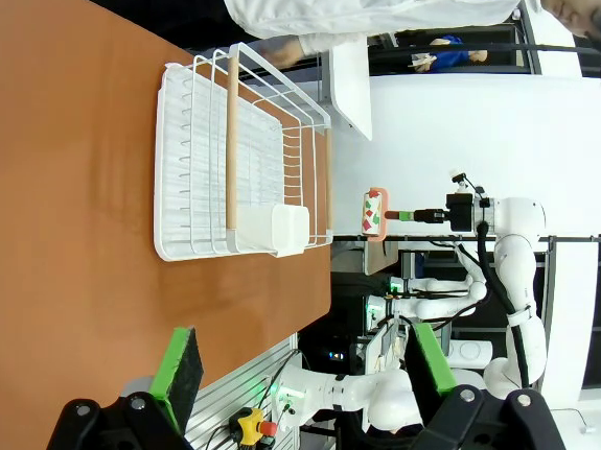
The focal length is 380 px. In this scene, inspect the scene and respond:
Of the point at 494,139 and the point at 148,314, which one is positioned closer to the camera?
the point at 148,314

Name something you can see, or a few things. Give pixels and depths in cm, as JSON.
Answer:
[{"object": "table", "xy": [60, 236], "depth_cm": 37.0}, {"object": "basket", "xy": [189, 173], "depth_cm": 55.3}]

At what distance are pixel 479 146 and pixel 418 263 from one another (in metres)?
0.965

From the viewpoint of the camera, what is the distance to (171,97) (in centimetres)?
55.4

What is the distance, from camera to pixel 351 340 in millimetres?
1948

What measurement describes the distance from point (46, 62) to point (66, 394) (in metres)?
0.384

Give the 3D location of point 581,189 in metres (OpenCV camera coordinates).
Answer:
(1.623, -0.211, 1.760)

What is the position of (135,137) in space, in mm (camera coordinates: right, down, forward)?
(-229, -122, 483)

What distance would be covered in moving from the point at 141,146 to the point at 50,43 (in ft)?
0.654

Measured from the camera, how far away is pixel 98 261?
1.385 feet

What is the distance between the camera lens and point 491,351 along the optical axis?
3.311 meters

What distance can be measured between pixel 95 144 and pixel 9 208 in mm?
143

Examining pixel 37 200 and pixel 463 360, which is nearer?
pixel 37 200

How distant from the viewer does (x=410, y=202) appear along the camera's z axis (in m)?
2.092

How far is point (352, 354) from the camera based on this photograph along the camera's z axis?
6.405ft

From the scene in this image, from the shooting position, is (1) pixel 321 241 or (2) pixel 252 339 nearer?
(2) pixel 252 339

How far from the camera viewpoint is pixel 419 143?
2045mm

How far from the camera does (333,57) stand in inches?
51.19
